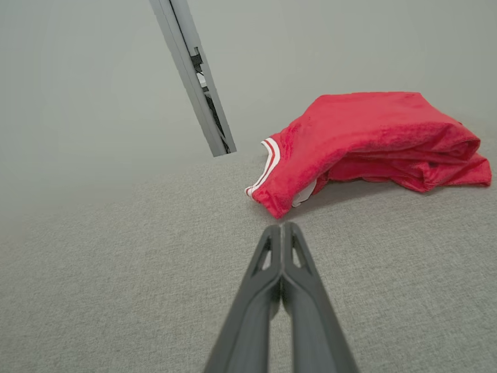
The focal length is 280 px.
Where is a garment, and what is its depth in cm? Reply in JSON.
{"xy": [371, 136], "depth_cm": 23.7}
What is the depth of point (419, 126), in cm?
23.6
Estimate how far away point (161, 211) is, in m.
0.34
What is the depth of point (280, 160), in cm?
32.6
